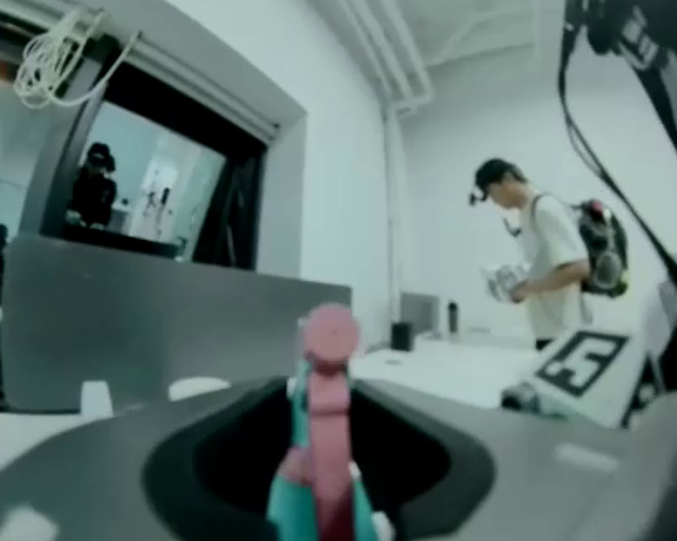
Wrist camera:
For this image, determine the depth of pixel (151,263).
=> 0.325 m.
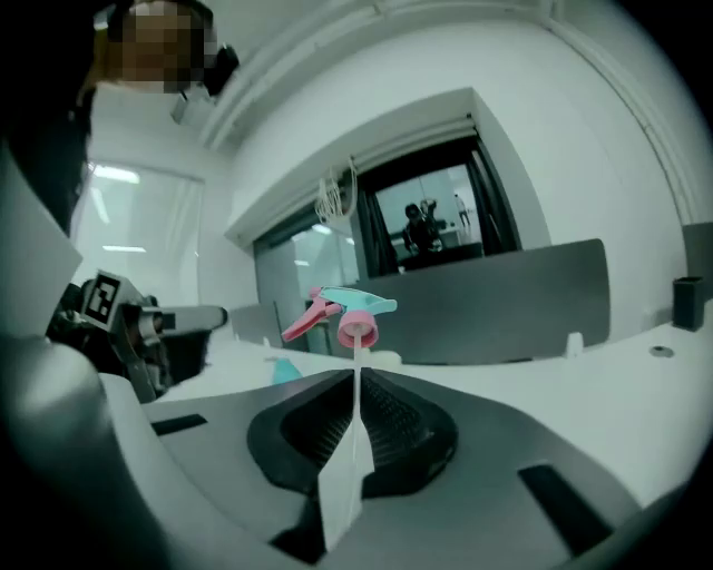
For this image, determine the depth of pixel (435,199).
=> 1.089 m.
